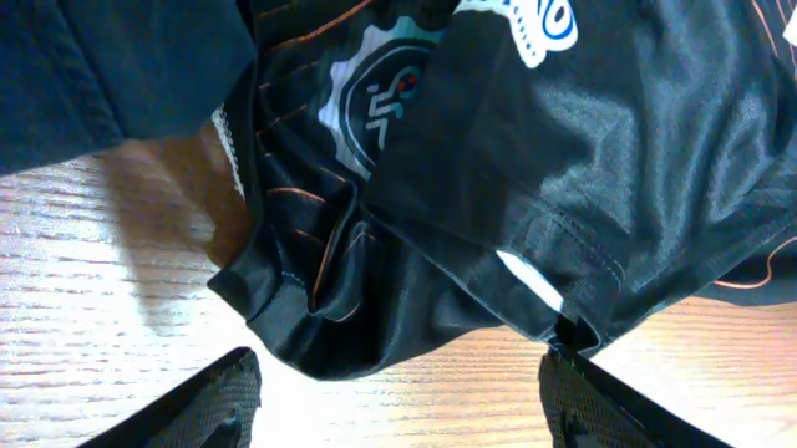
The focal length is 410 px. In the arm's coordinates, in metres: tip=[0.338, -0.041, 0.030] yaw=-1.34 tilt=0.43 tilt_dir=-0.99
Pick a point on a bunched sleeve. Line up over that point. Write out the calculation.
Bunched sleeve: pixel (311, 293)
Spot straight below the gripper: (368, 325)
Gap right in the picture ≈ -0.014 m
Gap up in the picture ≈ 0.011 m
Picture right, in the arm's axes = (cos(yaw), sin(yaw)) = (cos(-1.34), sin(-1.34)) = (0.229, -0.973)
Picture up, in the arm's axes = (-sin(yaw), cos(yaw)) = (0.973, 0.229)
Move = gap right × picture right + gap up × picture up = -0.014 × (0.229, -0.973) + 0.011 × (0.973, 0.229) = (0.007, 0.016) m
Goal = tip + move = (0.338, -0.041) + (0.007, 0.016) = (0.345, -0.025) m
Length of the move = √(0.007² + 0.016²) = 0.017 m
Already lined up (within 0.02 m)? 0.017 < 0.02, so yes
